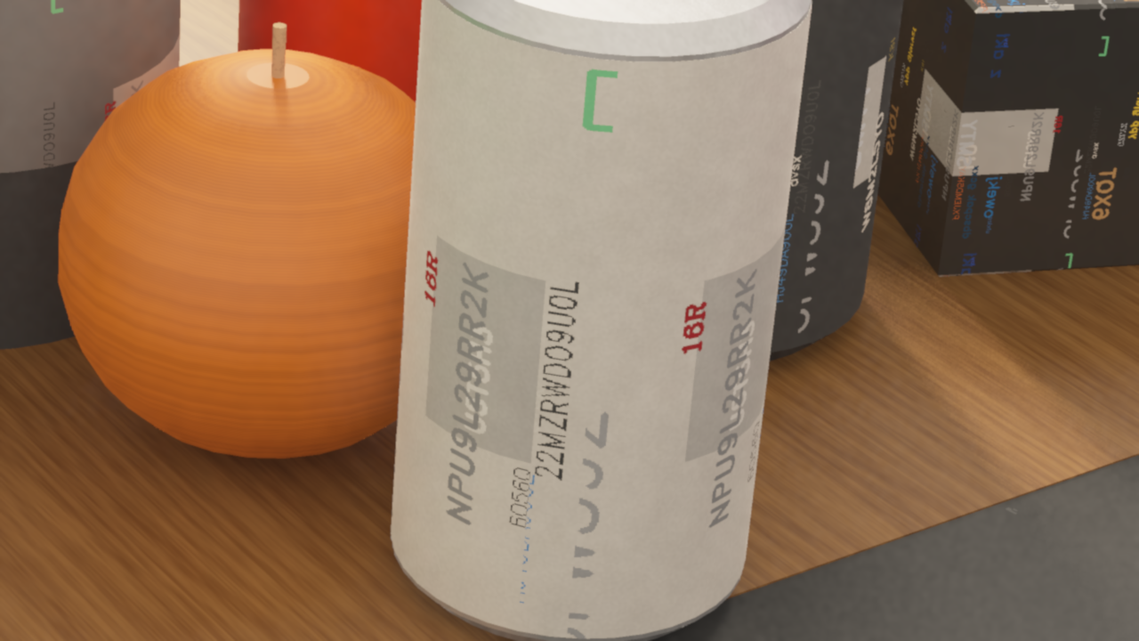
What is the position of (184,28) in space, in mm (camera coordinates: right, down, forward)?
(-95, -72, 817)

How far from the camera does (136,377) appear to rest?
2.005 feet

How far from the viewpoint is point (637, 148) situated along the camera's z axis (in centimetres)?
53.9

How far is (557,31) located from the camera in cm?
53.3

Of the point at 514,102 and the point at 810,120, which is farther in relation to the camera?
the point at 810,120

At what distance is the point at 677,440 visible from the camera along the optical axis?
570 mm

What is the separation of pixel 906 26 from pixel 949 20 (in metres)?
0.026

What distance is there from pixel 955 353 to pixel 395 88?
14.3 cm

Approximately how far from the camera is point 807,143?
65.9cm

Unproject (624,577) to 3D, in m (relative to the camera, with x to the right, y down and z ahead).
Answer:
(0.010, 0.045, 0.580)

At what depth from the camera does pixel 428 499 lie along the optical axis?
58.7 centimetres

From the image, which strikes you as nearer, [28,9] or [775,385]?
[28,9]

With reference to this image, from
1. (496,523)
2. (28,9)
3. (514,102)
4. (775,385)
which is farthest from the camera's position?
(775,385)

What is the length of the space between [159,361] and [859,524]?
0.454 feet

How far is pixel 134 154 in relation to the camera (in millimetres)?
607

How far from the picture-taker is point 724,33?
53.7 cm

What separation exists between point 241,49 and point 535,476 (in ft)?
0.573

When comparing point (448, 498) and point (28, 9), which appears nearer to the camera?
point (448, 498)

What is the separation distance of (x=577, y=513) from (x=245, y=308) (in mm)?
74

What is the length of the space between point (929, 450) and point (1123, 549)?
0.155ft

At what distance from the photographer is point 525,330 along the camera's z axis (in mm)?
558

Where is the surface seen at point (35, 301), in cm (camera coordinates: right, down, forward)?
(-10.8, -0.4, 66.7)

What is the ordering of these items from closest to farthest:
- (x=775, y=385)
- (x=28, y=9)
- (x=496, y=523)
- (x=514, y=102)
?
(x=514, y=102), (x=496, y=523), (x=28, y=9), (x=775, y=385)
